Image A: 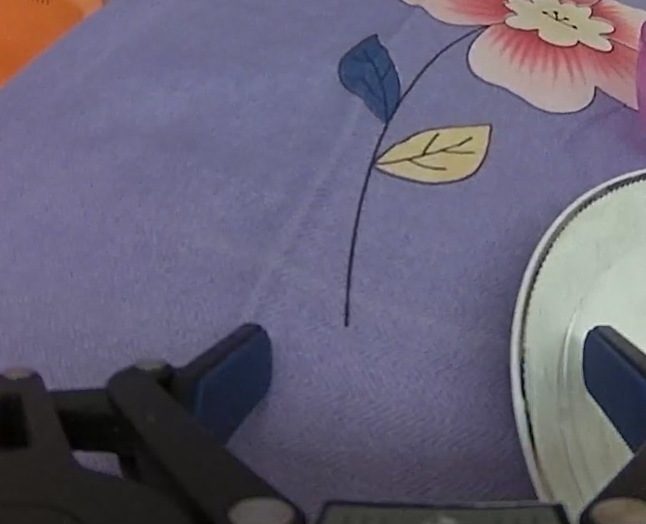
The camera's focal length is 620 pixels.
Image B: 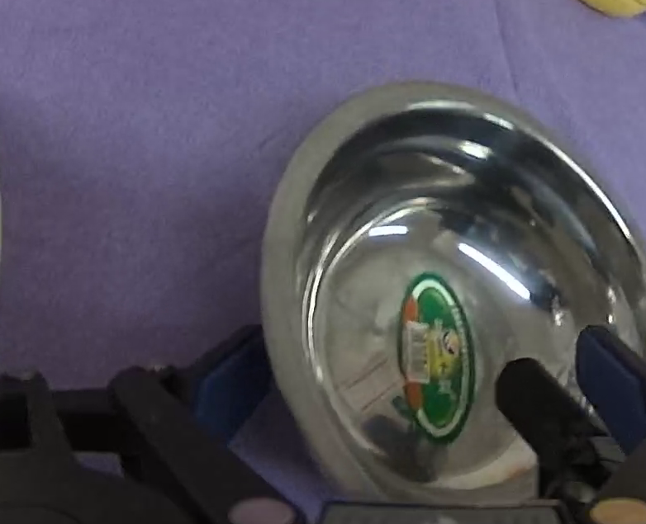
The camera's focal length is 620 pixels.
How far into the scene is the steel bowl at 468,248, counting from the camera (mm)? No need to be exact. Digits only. 190
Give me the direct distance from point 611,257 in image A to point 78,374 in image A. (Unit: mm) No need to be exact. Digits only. 159
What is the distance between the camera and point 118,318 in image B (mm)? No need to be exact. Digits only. 157
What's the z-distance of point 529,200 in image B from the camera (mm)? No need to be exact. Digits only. 188
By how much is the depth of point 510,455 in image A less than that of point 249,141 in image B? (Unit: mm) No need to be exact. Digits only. 45
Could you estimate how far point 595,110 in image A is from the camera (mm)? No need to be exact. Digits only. 249
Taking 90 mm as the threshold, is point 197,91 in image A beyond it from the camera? yep
